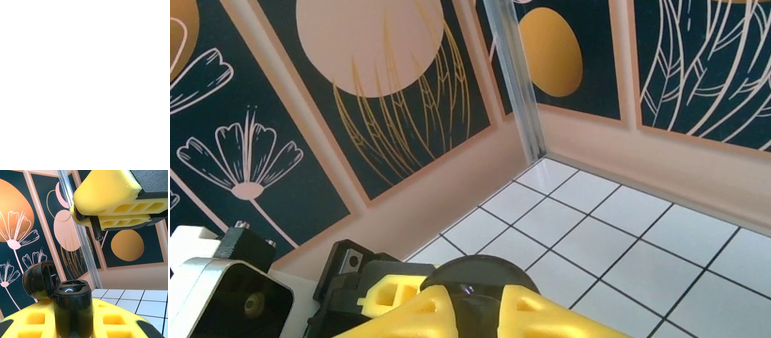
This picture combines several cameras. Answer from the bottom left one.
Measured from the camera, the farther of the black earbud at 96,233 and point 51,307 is the black earbud at 96,233.
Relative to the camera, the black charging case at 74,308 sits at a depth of 2.5 inches.
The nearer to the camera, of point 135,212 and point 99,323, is point 99,323.
